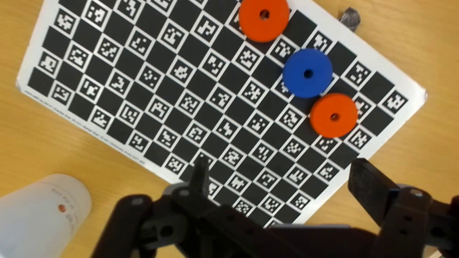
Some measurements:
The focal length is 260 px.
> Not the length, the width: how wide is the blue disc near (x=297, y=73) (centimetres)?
About 3.9 centimeters.
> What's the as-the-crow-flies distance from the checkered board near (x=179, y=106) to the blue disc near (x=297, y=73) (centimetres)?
About 10.4 centimeters.
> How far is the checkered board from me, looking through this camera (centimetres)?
About 23.2 centimeters.
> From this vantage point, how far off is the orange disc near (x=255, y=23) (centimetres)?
About 19.4 centimeters.
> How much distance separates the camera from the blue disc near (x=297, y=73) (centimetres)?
About 20.4 centimeters.
